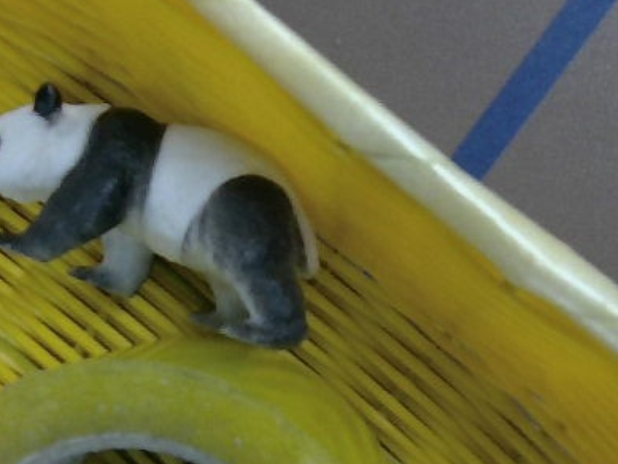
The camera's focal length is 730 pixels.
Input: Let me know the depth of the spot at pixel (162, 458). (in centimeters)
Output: 18.7 centimeters
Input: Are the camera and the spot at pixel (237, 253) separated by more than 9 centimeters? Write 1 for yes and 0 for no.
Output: 1
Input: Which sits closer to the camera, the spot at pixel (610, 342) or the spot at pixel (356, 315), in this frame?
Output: the spot at pixel (610, 342)
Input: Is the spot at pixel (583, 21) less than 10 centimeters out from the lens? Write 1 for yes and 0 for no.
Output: 0
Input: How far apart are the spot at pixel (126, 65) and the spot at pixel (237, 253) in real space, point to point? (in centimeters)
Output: 5.9 centimeters
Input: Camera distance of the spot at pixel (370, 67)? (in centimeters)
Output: 18.9 centimeters
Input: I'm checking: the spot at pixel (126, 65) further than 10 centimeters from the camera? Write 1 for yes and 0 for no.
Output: 1
